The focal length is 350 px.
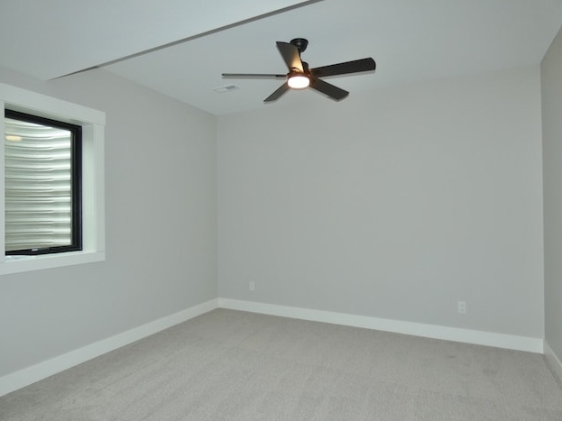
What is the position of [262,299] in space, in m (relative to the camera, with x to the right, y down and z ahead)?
(-0.23, 1.14, 4.50)

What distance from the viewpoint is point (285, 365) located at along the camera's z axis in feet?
9.70

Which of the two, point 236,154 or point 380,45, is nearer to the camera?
point 380,45

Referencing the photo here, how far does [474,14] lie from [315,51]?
1154mm

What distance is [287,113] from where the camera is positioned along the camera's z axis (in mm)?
4363

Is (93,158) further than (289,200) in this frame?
No

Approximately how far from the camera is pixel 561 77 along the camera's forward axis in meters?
2.64

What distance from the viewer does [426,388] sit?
8.41ft

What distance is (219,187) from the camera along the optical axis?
4.80 m

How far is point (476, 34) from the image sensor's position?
269cm

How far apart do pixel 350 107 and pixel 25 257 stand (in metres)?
3.43

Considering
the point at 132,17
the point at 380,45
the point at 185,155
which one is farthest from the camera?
the point at 185,155

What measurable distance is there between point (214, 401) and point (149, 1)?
97.2 inches

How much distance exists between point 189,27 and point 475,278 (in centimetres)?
330

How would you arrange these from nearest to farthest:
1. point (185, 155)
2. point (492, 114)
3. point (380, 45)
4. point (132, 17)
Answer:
1. point (132, 17)
2. point (380, 45)
3. point (492, 114)
4. point (185, 155)

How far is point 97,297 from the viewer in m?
3.20

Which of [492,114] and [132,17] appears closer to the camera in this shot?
[132,17]

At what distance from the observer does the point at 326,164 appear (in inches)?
163

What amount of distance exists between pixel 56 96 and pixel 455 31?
318cm

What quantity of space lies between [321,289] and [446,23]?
290cm

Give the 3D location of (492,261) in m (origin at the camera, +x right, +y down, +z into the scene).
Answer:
(2.02, 0.49, 3.39)

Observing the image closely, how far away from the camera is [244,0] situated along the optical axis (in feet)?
5.83

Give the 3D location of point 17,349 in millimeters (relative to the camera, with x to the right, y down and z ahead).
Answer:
(-1956, 1031, 2595)
